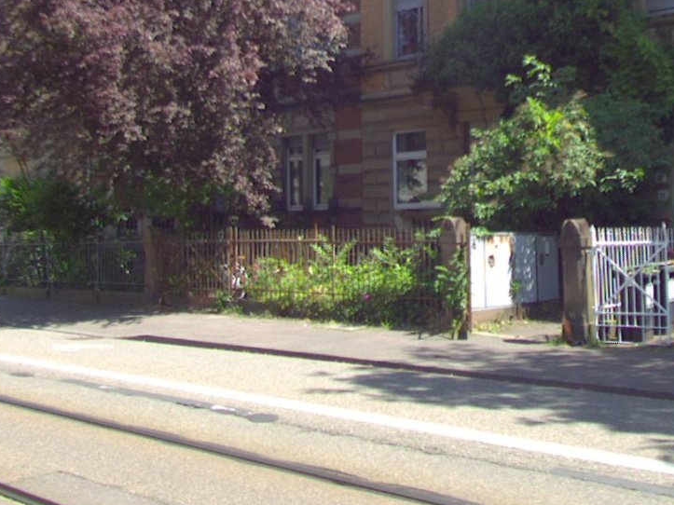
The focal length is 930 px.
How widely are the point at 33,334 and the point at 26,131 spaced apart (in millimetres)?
4064

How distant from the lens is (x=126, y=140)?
52.9 feet

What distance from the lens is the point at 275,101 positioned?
20.7m

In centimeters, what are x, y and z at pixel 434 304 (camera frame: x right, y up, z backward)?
(145, -74, -1362)

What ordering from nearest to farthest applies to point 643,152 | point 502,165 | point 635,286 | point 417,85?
1. point 635,286
2. point 643,152
3. point 502,165
4. point 417,85

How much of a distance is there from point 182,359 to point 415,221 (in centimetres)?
892

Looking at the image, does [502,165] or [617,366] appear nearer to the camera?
[617,366]

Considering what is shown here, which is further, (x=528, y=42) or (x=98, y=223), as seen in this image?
(x=98, y=223)

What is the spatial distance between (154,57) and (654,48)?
28.7 ft

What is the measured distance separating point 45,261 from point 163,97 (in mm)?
5363

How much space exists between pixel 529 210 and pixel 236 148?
5.58m

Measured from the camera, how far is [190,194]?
1799cm

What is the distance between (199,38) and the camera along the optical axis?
1668 cm

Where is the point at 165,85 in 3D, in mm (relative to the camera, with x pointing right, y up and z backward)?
(-2933, 2801, -16072)

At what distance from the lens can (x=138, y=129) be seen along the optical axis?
16.1m

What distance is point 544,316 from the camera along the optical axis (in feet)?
48.1

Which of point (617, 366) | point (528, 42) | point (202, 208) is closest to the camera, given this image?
point (617, 366)

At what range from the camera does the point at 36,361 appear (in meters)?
11.4

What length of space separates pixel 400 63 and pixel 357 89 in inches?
60.3

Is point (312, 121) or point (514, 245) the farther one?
point (312, 121)

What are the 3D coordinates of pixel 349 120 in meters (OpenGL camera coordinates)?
(0.32, 3.18, -23.05)

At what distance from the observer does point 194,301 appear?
17447mm

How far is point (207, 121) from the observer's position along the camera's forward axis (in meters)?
17.1
